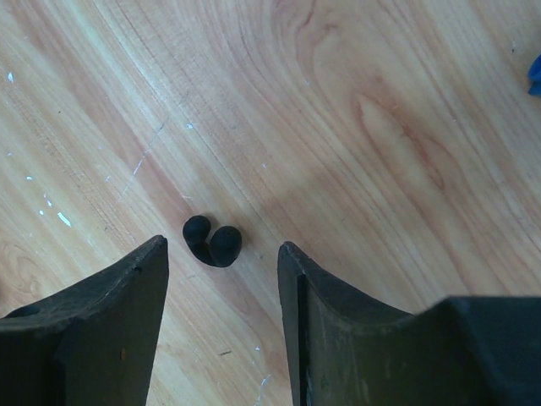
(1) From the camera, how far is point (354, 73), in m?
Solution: 0.136 m
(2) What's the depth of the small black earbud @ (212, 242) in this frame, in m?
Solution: 0.153 m
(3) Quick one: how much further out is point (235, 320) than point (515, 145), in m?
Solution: 0.038 m
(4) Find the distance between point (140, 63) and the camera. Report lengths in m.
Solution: 0.145 m
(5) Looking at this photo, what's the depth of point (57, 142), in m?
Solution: 0.161 m
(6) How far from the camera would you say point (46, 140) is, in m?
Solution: 0.161 m
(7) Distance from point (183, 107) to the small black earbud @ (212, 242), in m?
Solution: 0.058 m
